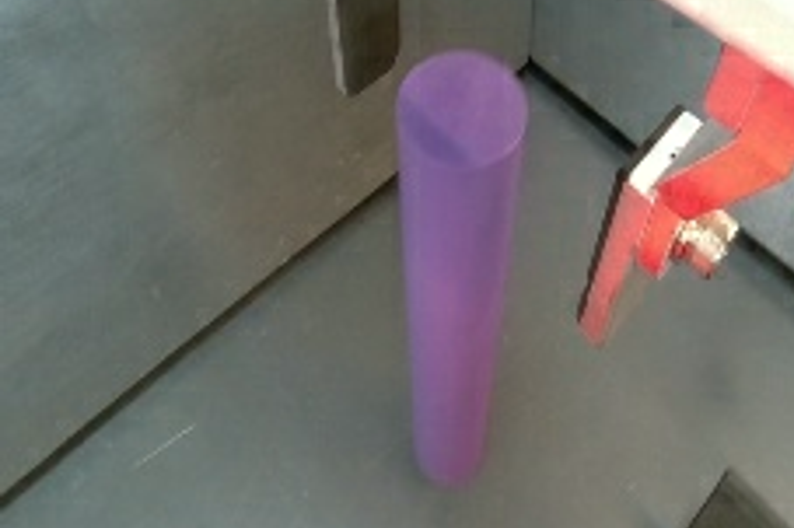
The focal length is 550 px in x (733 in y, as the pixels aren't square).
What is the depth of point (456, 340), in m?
0.170
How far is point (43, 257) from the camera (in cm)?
23.8
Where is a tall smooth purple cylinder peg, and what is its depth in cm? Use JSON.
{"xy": [463, 117], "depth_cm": 13.2}
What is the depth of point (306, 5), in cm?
29.0
